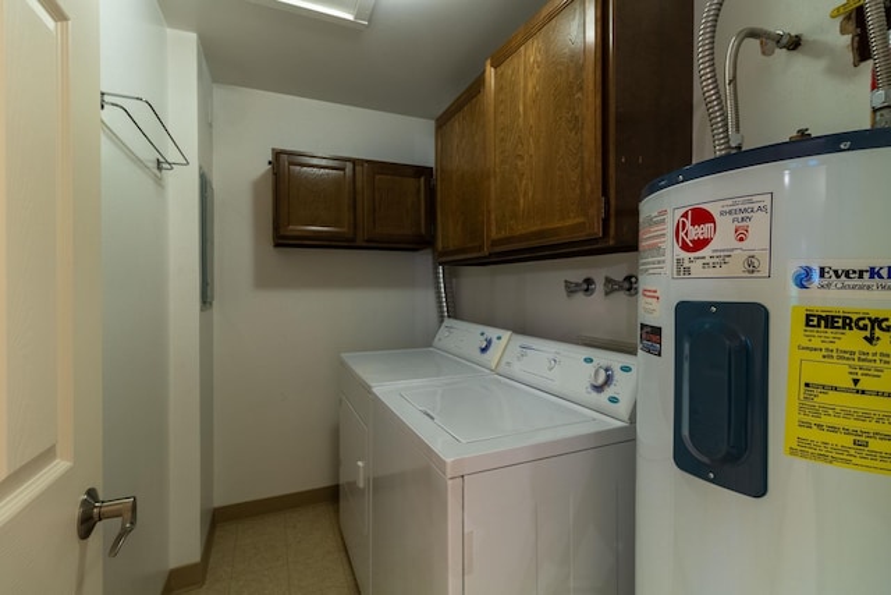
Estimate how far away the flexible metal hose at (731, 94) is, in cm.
84.2
